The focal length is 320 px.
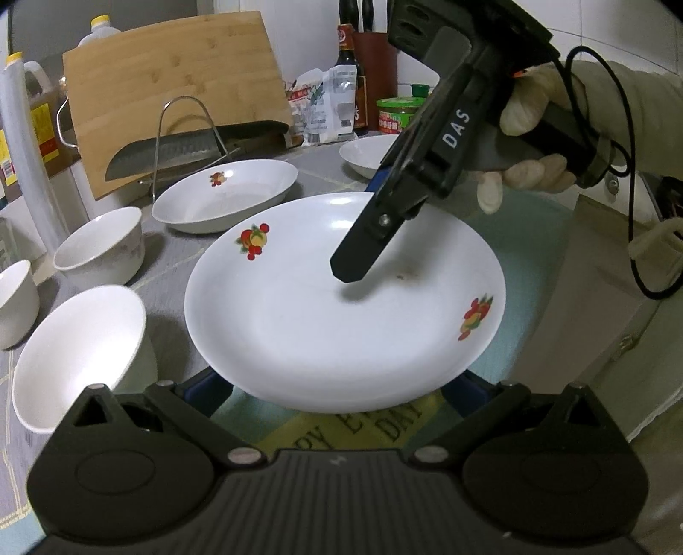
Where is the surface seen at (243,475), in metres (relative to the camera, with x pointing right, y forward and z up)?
(-0.019, 0.051, -0.037)

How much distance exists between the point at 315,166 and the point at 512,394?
44.3 cm

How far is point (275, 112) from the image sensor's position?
1.581 feet

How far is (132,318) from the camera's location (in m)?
0.158

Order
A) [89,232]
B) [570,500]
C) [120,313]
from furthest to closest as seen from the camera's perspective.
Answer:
1. [89,232]
2. [120,313]
3. [570,500]

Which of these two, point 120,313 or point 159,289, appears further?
point 159,289

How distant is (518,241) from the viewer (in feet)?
0.899

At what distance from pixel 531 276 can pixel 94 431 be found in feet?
0.921

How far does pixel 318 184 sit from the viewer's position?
0.399 metres

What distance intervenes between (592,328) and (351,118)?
0.537m

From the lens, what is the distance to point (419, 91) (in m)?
0.580

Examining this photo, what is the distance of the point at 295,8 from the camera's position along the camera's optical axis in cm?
46.9

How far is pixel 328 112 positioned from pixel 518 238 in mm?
419

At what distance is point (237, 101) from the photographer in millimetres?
433

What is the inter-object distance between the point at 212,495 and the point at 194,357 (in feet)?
0.513

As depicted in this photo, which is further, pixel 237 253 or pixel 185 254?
pixel 185 254

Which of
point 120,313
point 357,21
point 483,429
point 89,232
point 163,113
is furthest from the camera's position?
point 357,21

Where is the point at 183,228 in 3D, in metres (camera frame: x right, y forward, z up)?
(-0.161, 0.293, 0.053)

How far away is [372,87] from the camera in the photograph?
57.7 cm

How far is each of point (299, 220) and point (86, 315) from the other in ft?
0.542

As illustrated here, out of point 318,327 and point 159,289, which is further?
point 159,289

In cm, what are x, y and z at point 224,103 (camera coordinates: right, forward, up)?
(-18.4, 42.0, 27.5)

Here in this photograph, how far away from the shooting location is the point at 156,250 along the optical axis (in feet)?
0.970
